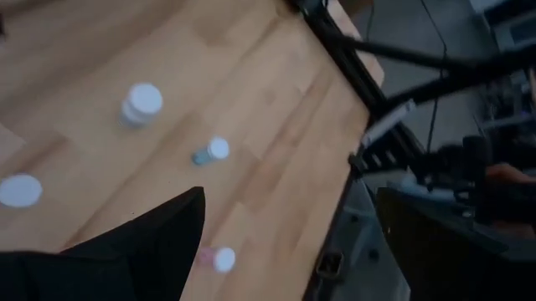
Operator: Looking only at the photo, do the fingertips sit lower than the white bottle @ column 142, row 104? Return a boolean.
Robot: True
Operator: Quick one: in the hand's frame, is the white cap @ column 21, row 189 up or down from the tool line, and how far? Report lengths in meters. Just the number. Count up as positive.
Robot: -0.05
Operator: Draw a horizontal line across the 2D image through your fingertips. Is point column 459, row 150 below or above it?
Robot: Above
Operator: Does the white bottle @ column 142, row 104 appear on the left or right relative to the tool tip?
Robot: left
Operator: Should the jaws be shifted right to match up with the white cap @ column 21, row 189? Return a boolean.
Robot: False
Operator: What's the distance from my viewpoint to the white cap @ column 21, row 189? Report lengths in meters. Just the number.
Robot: 0.21
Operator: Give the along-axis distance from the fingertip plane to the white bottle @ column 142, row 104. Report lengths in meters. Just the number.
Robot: 0.19
